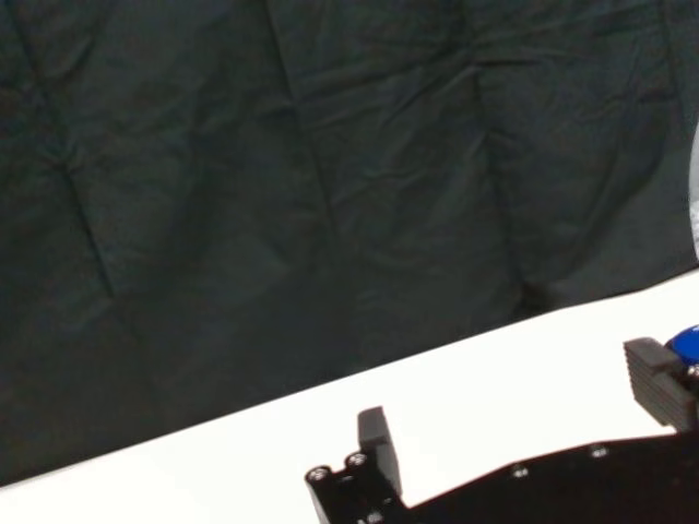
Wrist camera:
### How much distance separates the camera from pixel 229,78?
0.546 meters

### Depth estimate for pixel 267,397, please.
0.636 meters

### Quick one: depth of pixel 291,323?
0.618 meters

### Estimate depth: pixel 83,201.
0.549 meters

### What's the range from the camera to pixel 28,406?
0.588 meters

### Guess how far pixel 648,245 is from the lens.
0.642 meters

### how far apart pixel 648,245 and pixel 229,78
0.421 meters

